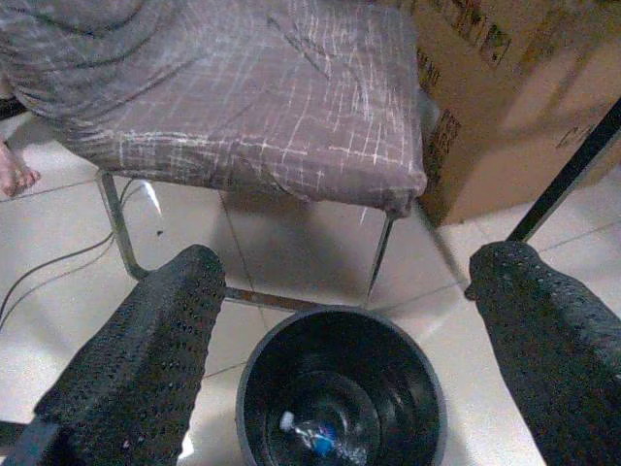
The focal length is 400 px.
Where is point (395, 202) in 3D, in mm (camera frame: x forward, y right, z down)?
(452, 94, -36)

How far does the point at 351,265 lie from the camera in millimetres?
810

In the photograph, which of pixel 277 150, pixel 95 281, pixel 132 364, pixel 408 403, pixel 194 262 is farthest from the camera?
pixel 95 281

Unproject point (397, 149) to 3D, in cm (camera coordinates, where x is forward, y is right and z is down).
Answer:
(45.6, 9.7, -9.8)

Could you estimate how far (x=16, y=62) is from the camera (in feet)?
1.142

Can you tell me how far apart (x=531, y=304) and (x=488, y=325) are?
1.9cm

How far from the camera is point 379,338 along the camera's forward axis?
52.7cm

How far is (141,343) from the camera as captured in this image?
0.207 feet

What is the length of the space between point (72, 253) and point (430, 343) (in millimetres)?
703

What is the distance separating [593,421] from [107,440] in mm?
73

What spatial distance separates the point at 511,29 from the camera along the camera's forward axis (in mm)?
572

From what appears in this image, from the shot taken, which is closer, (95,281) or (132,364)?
(132,364)

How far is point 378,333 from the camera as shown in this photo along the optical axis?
1.705ft

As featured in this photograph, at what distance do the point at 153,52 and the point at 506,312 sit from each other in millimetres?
497

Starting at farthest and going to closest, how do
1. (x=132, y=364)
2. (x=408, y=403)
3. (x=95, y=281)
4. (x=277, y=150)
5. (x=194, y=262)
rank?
1. (x=95, y=281)
2. (x=408, y=403)
3. (x=277, y=150)
4. (x=194, y=262)
5. (x=132, y=364)

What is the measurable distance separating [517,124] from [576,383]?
2.258 feet

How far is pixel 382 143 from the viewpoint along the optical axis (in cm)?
45.4

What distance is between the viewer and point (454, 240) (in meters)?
0.858

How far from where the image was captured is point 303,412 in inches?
24.53

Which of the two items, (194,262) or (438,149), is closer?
(194,262)

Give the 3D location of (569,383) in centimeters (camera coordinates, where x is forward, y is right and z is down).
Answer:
(6.6, 4.3, 2.5)

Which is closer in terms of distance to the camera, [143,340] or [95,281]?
[143,340]

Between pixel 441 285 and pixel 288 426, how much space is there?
0.404 meters
